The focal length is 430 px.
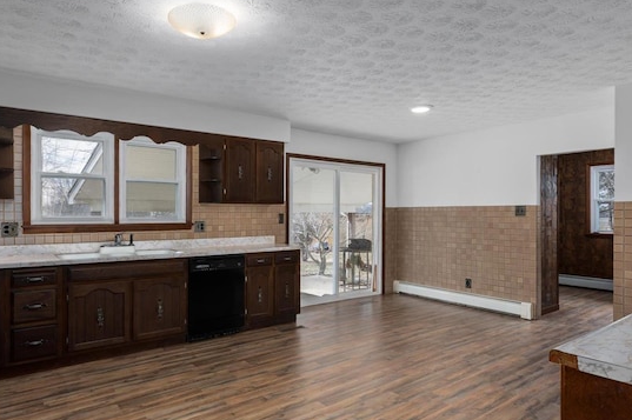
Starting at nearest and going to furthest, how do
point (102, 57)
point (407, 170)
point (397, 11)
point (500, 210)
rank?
point (397, 11), point (102, 57), point (500, 210), point (407, 170)

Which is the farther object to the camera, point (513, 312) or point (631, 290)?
point (513, 312)

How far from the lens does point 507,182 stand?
5.56 m

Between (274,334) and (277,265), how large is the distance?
0.75 meters

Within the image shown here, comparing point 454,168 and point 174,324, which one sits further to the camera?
point 454,168

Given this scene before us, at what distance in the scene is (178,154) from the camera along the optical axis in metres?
4.64

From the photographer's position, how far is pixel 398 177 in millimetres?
6972

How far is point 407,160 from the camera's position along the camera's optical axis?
6817mm

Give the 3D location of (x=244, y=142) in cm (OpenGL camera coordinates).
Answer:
(-81, 75, -477)

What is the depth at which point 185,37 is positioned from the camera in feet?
9.04

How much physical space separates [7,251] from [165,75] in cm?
199

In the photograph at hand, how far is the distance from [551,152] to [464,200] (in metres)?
1.25

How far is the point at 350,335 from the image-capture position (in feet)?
14.3

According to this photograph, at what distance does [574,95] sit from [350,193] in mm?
3029

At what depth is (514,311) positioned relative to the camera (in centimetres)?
537

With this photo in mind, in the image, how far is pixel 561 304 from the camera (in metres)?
6.17

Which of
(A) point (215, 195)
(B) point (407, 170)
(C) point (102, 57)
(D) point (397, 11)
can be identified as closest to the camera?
(D) point (397, 11)

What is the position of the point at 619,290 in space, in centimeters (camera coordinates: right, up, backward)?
(265, -70, -388)

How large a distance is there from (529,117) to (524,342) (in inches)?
100

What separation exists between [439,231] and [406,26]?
4.12 meters

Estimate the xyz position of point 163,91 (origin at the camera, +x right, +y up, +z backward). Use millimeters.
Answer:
(-1438, 1114, -3979)

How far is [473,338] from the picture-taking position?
14.3ft
